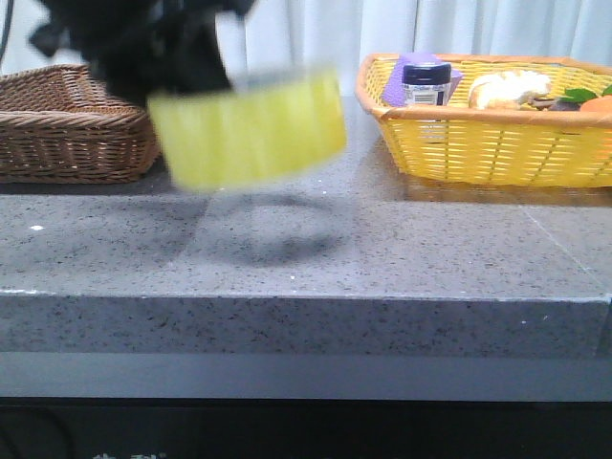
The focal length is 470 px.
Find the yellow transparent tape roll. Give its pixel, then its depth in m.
(230, 139), 0.232 m
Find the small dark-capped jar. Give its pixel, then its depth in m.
(427, 84), 0.470 m
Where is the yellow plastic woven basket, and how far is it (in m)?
(463, 143), 0.347 m
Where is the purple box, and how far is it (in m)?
(393, 96), 0.580 m
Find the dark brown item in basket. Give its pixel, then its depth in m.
(557, 105), 0.531 m
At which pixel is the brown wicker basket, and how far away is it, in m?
(59, 124), 0.348 m
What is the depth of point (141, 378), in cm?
29.8
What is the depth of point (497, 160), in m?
0.35
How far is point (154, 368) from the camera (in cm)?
29.5
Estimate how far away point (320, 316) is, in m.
0.26
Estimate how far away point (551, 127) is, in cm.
32.4
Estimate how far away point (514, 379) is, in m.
0.29
